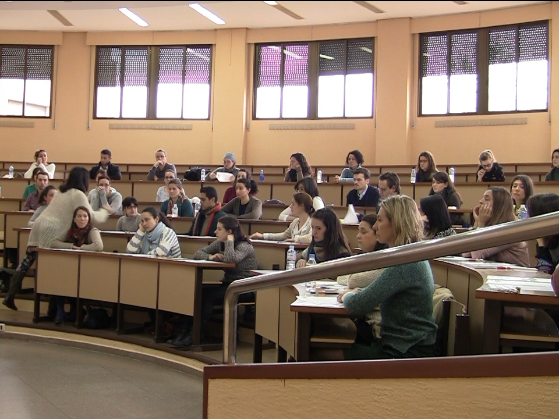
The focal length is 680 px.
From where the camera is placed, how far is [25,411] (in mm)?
4222

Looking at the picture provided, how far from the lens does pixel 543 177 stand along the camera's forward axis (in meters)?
11.0

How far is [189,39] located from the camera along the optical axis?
14.3m

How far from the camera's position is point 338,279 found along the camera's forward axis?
451 centimetres

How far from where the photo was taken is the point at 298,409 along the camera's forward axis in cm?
244

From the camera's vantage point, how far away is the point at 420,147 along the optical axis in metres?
13.0

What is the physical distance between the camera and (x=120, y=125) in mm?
14550

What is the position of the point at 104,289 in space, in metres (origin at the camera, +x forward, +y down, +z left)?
(6.53, 0.78, 1.70)

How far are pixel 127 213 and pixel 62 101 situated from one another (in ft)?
25.8

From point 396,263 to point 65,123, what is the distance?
13644 mm

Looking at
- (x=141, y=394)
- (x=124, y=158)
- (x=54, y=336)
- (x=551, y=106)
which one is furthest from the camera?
(x=124, y=158)

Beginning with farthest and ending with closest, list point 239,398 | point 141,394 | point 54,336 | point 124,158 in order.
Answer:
point 124,158
point 54,336
point 141,394
point 239,398

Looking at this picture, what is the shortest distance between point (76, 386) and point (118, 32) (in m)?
11.1

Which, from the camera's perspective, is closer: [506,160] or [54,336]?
[54,336]

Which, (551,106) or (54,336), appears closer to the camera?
(54,336)

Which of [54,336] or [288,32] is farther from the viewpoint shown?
[288,32]

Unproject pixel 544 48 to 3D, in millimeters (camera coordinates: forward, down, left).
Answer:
(12074, -2844, -4671)

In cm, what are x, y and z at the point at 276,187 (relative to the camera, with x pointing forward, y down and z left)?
(961, -31, 4)

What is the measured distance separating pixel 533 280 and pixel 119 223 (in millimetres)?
5446

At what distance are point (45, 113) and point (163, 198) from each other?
21.9 feet

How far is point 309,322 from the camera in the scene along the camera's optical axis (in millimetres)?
3375

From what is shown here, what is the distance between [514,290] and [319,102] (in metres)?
11.3

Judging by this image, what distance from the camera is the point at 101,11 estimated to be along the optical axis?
13.3 m
